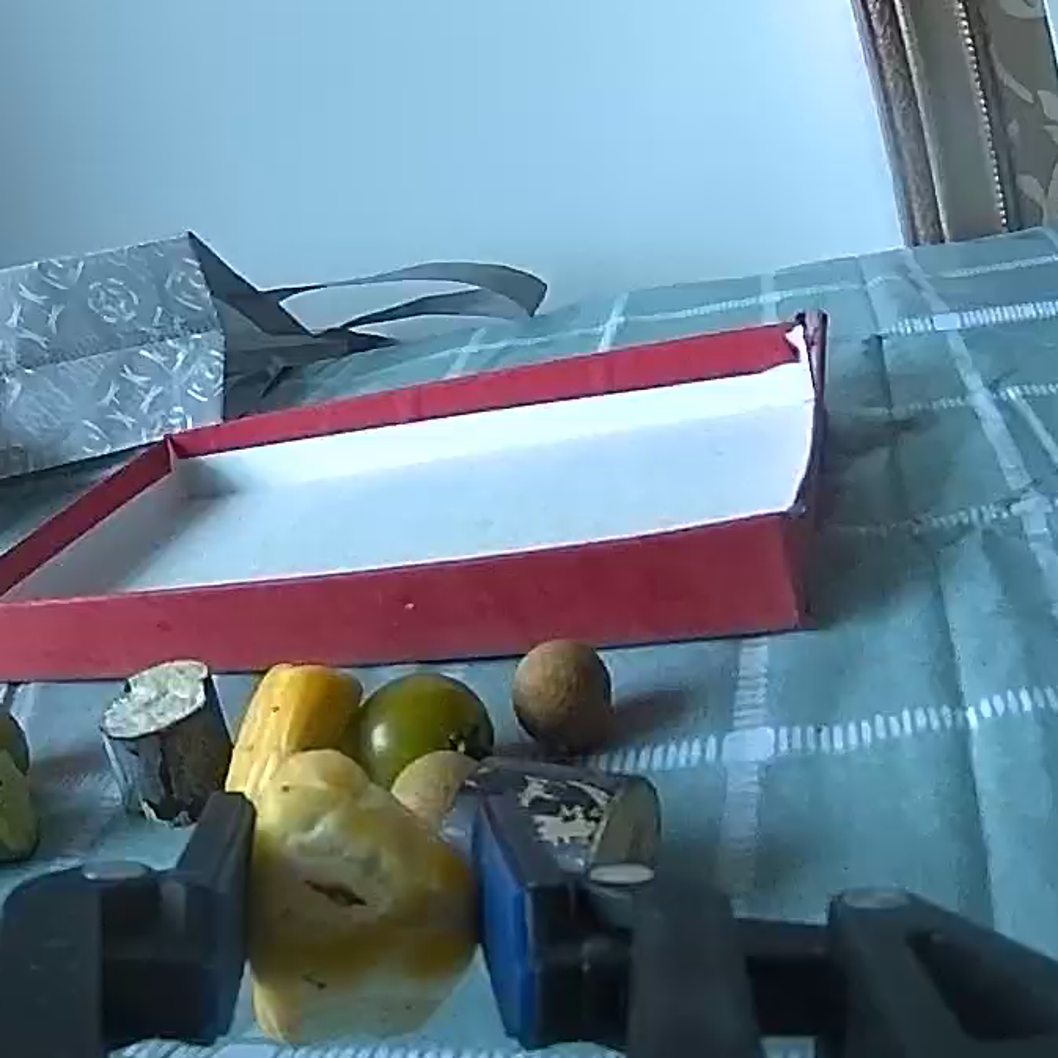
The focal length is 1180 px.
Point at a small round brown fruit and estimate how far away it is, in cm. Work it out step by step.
Position in the image: (563, 687)
Edge pixels: (513, 701), (610, 693)
Span in the image = sqrt((610 - 513)^2 + (701 - 693)^2) = 97 px
Actual span ≈ 2.4 cm
Depth = focal length * actual span / span in the image = 1180 * 2.4 / 97 = 29.2 cm
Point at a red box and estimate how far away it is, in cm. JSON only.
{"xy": [406, 510], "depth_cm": 47.7}
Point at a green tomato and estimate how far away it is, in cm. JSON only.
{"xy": [415, 716], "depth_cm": 27.5}
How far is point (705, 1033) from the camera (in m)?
0.070
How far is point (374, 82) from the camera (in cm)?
86.6
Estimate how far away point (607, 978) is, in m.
0.090
